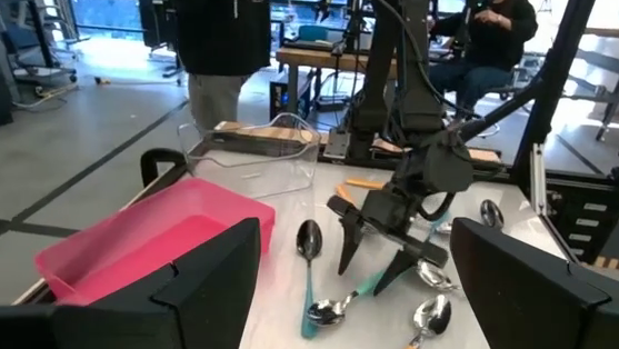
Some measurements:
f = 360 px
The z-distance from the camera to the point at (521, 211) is 2.3 ft.
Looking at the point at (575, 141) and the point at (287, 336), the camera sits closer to the point at (287, 336).
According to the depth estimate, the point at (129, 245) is 1.8 ft from the camera.
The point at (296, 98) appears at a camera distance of 7.2 ft.
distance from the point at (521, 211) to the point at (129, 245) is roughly 2.3 ft
